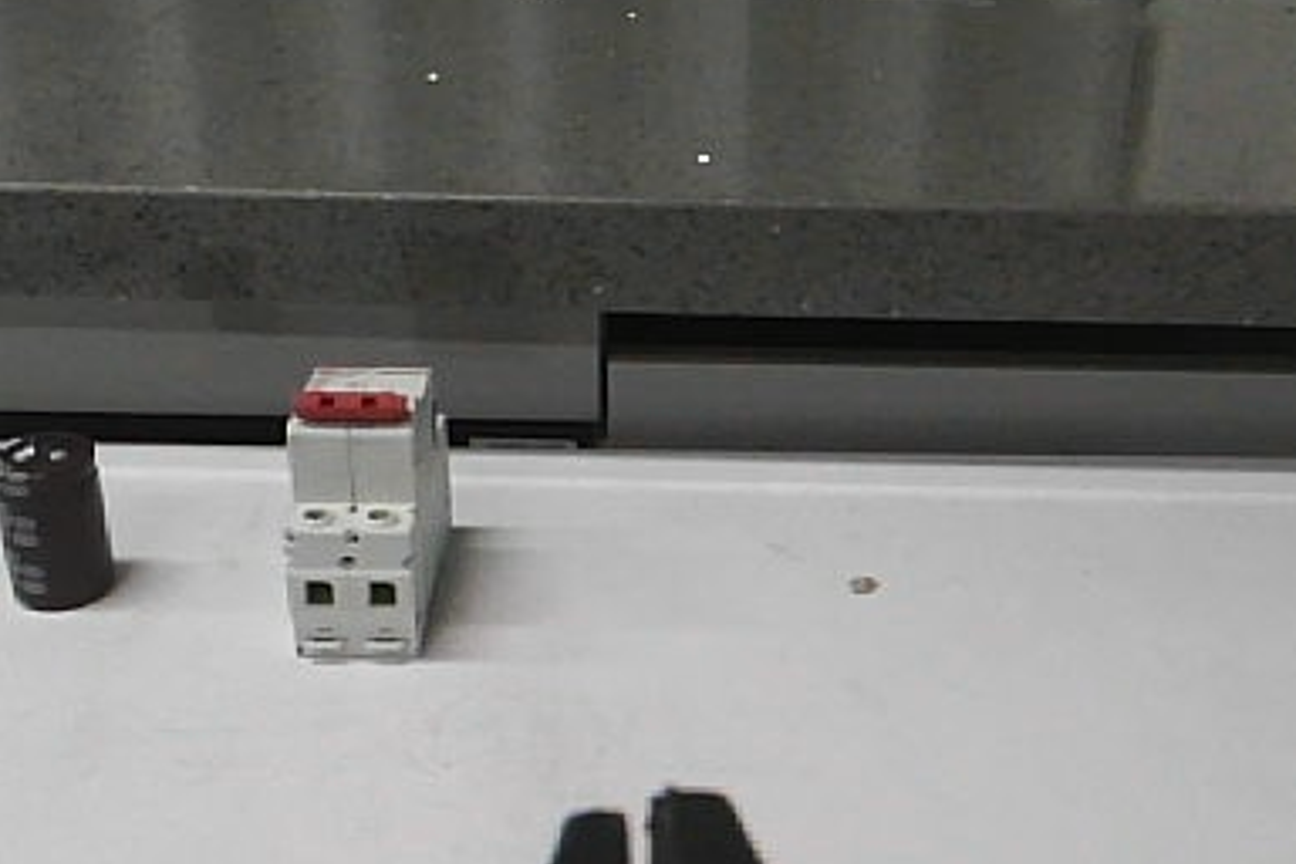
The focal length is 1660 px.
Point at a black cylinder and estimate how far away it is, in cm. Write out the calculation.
Pixel: (48, 497)
Endpoints: (36, 433), (67, 609)
Span in pixels = √((67 - 36)² + (609 - 433)²) = 179 px
True span ≈ 5.2 cm
Depth = focal length × true span / span in pixels = 1660 × 5.2 / 179 = 48.2 cm
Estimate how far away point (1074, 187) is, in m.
0.55
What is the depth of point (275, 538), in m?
0.53
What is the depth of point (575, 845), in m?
0.10
